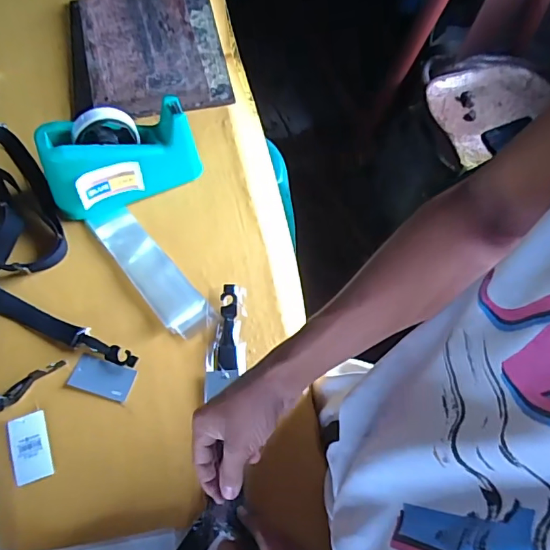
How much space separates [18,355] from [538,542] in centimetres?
53.5

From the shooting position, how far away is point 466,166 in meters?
1.149

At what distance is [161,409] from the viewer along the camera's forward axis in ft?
1.735

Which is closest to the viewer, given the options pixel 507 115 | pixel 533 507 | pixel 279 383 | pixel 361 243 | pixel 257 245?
pixel 533 507

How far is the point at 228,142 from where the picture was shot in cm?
71.7

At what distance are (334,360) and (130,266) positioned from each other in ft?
1.041

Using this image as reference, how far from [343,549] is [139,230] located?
45.3cm

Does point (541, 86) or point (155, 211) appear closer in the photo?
point (155, 211)

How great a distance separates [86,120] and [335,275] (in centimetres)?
129.7

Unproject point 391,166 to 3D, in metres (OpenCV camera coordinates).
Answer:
(0.333, -0.309, 1.392)

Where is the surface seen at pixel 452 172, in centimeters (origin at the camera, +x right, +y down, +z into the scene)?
(42.6, -24.4, 117.3)

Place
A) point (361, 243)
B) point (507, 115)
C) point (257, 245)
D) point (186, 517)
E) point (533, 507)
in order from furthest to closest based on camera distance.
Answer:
point (361, 243) → point (507, 115) → point (257, 245) → point (186, 517) → point (533, 507)

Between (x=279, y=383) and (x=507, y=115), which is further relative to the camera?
(x=507, y=115)

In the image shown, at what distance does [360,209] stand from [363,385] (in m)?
1.273

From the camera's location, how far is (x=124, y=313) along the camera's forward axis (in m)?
0.569

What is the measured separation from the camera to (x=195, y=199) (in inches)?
26.00

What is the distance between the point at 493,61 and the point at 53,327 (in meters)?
1.273

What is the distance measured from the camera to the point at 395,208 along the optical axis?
1474 millimetres

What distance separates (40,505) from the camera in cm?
46.8

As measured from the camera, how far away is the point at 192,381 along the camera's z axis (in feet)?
1.789

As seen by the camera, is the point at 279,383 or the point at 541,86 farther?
the point at 541,86

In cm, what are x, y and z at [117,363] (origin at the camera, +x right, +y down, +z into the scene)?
(-18.6, 10.4, 54.0)

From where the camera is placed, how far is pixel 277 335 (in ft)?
1.909
